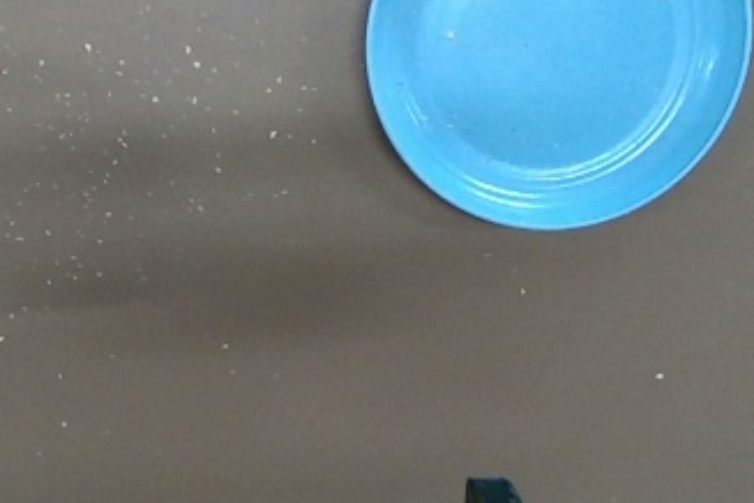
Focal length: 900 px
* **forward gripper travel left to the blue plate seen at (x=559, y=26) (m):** 0.32
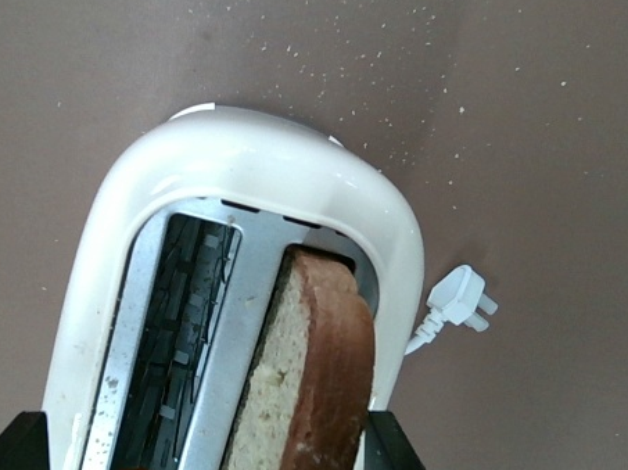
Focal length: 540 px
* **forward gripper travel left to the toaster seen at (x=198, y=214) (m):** 0.02
